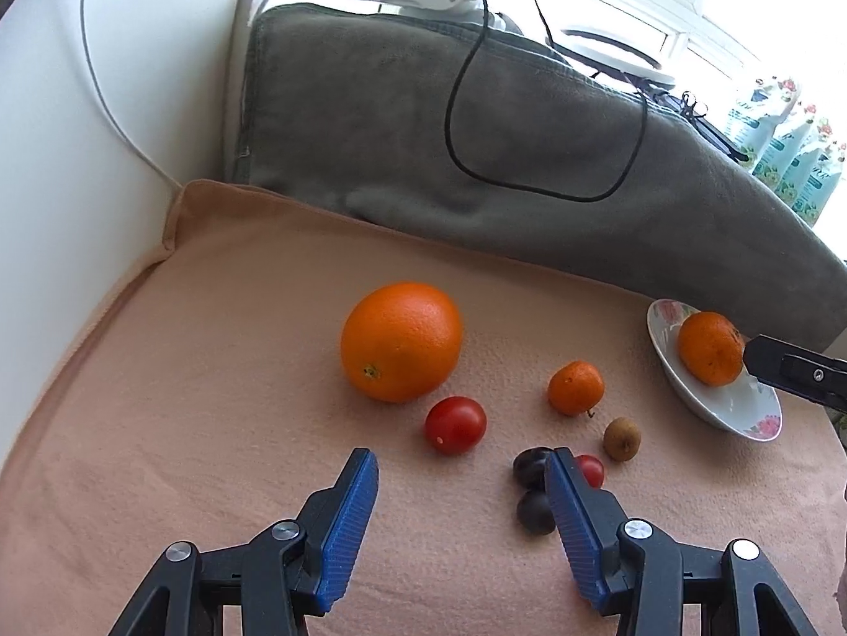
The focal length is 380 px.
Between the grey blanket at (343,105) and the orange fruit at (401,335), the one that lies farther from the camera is the grey blanket.
